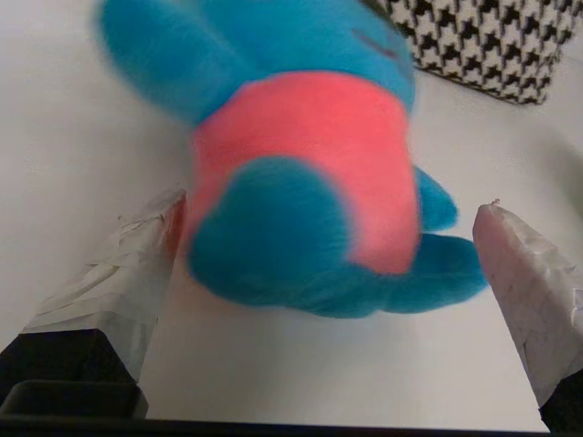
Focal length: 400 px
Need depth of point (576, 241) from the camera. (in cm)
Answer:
28.5 cm
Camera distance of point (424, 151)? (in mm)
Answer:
280 mm
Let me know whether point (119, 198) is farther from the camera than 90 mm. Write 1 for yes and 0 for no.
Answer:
1
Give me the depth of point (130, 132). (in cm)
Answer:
19.0 cm
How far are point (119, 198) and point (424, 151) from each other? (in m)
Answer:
0.205 m
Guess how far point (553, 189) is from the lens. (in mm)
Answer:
320 mm
